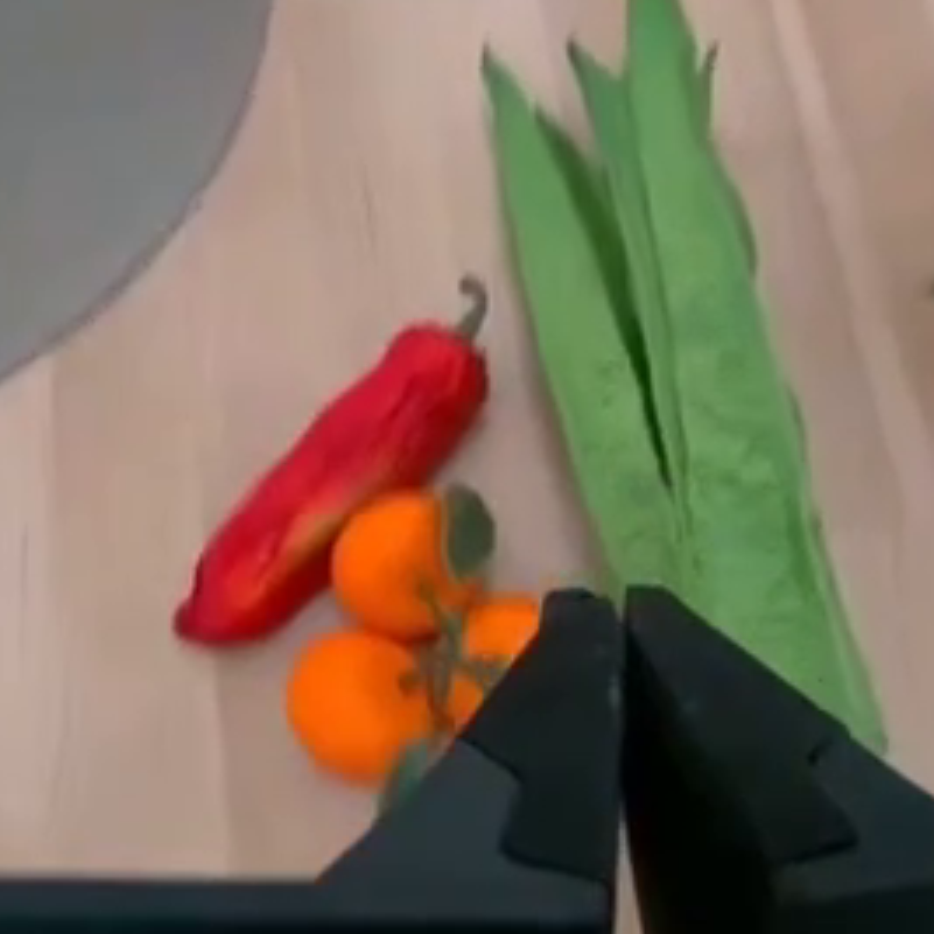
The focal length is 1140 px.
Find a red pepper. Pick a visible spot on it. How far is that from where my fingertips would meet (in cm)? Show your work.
Where the fingertips would meet: at (588, 665), depth: about 10.9 cm
Red pepper: at (379, 442), depth: about 33.3 cm
Forward = object depth - fingertip depth = 33.3 - 10.9 = 22.4 cm
Right of the fingertips: about -4.0 cm
Down from the fingertips: about -2.7 cm
Distance = sqrt(forward^2 + right^2 + down^2) = sqrt(22.4^2 + (-4.0)^2 + (-2.7)^2) = 22.9 cm
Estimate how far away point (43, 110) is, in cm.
40.6
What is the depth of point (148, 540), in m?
0.35
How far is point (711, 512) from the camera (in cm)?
29.8
